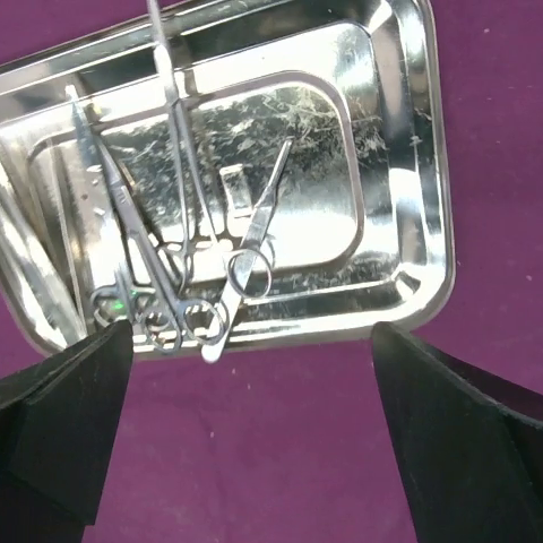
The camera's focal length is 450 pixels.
the tray at pixel [338, 76] side relative to gripper (left/right): right
end effector to the tray at pixel [338, 76] axial: 102 millimetres
